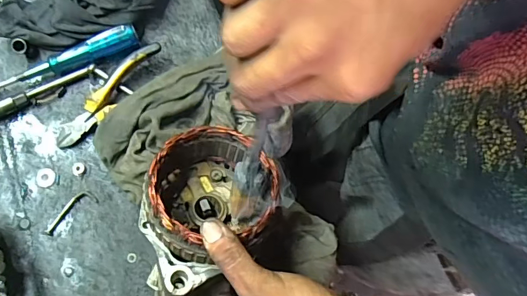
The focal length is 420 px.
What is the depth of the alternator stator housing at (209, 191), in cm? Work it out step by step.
Edge pixels: (156, 265), (281, 170)
Physical size ≈ 14.2 cm
Size in the image = sqrt((281 - 156)^2 + (265 - 170)^2) = 157 px
Depth = focal length * physical size / size in the image = 420 * 14.2 / 157 = 38.0 cm
